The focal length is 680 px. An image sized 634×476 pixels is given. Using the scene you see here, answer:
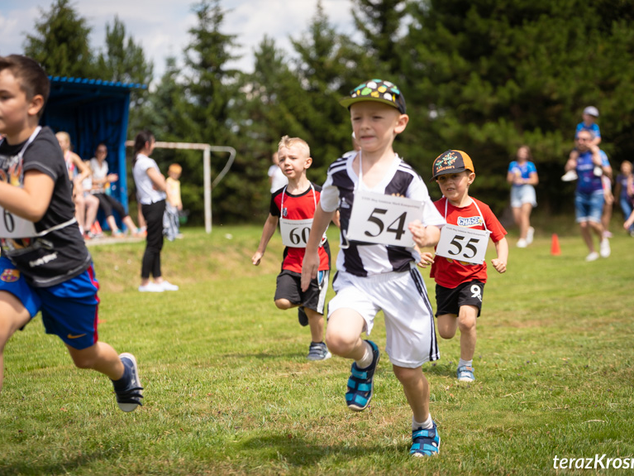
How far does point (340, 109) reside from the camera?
35.1 m

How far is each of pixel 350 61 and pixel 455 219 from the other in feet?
106

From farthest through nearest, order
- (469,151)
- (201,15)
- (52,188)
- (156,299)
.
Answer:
(201,15)
(469,151)
(156,299)
(52,188)

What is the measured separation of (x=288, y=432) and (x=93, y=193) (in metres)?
12.5

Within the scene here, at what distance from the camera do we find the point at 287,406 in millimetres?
4662

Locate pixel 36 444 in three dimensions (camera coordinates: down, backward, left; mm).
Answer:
(1180, -3869, 1600)

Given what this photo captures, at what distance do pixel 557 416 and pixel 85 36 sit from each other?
92.7 feet

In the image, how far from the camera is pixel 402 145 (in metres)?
29.0

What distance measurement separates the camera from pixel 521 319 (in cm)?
849

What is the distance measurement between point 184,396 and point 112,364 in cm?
120

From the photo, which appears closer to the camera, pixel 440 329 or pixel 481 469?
pixel 481 469

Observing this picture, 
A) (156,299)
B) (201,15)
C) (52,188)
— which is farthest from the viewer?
(201,15)

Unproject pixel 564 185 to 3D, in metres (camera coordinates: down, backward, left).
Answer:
(-2.19, -28.42, -10.41)

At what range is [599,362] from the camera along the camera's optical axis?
600 cm

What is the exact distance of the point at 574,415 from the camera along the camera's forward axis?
4466mm

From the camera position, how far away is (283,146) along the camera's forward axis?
6315 mm

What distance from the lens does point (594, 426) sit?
419 cm

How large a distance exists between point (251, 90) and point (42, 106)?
38.6 meters

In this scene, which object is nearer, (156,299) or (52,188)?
(52,188)

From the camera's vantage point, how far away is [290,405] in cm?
470

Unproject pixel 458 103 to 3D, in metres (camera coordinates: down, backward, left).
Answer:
(-5.25, -26.48, -5.54)

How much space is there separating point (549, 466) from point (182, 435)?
208 cm
